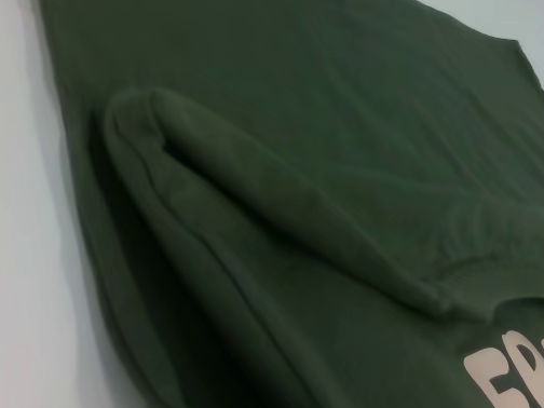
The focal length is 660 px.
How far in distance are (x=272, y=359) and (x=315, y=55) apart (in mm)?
240

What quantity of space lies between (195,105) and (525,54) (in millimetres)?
480

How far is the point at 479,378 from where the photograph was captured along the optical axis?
29.2 cm

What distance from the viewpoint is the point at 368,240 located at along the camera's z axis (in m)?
0.293

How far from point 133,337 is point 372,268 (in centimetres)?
12.2

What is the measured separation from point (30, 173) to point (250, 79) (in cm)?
15.1

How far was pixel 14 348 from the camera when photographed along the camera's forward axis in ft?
0.601

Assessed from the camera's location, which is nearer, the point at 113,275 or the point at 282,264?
the point at 113,275

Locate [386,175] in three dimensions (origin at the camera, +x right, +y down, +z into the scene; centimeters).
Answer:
(6.3, -1.6, 36.1)

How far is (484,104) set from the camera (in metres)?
0.525

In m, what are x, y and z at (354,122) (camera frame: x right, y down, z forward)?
(0.048, -0.047, 0.382)

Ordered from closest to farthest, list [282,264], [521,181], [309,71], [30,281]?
1. [30,281]
2. [282,264]
3. [309,71]
4. [521,181]

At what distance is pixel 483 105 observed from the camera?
52.1cm

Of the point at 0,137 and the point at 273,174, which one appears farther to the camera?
the point at 273,174

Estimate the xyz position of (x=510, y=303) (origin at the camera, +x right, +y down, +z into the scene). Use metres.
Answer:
(0.123, 0.052, 0.348)

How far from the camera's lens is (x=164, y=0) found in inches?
13.64

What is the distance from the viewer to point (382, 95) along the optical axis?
42.7cm

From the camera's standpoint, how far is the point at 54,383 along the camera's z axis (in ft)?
0.601

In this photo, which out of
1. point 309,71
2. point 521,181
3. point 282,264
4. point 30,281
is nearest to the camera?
point 30,281

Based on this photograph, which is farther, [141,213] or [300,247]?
[300,247]

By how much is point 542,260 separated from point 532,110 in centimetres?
22.2

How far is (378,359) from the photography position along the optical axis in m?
0.259

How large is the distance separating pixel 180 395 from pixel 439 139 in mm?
288
